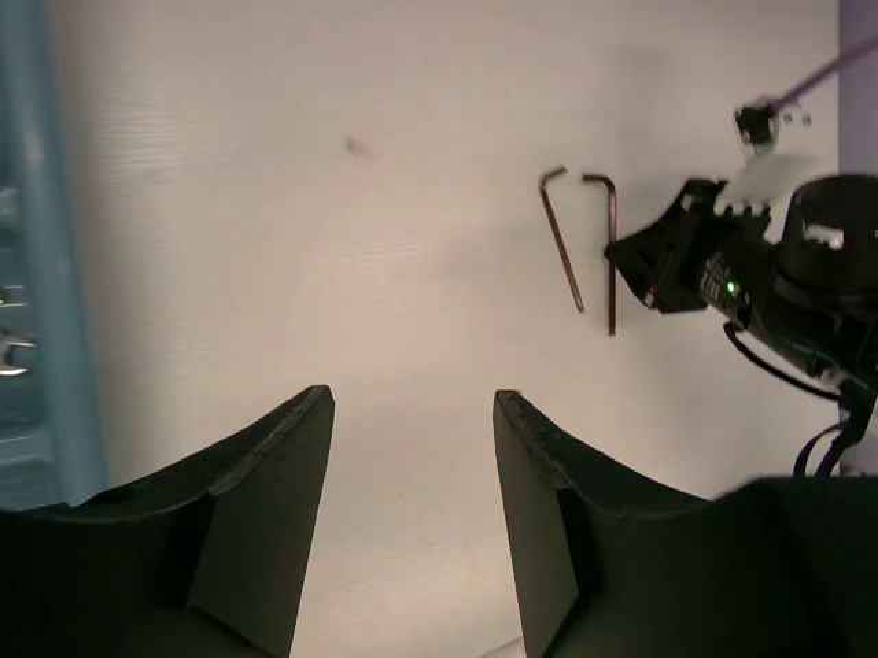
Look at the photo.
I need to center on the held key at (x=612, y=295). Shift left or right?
right
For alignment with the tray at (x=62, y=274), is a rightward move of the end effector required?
no
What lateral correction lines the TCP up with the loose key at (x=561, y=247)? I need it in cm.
right: 11.5 centimeters
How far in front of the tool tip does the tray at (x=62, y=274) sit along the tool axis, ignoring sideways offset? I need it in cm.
8.9 centimeters
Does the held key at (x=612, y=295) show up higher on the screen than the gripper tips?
yes
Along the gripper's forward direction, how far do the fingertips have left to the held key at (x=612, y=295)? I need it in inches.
10.4 inches
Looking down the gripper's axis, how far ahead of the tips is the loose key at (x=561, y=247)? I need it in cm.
27.6 centimeters
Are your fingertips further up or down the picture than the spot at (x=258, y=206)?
down
